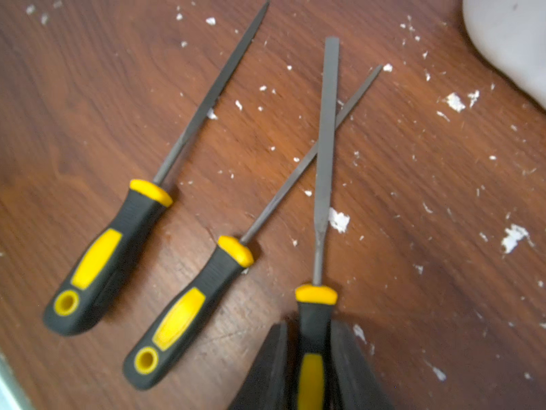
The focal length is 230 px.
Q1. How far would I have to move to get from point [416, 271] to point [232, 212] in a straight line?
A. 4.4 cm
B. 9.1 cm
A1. B

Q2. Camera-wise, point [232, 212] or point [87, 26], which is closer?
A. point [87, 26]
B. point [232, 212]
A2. B

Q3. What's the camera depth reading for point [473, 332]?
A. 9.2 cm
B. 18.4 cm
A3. A

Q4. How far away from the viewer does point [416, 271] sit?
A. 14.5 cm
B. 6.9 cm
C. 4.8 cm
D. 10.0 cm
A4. D

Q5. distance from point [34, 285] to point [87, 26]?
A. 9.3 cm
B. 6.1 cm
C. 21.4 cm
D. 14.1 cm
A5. D

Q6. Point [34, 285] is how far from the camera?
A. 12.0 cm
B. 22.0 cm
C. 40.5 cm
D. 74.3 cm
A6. A

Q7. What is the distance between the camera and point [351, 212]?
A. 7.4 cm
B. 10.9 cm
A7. B

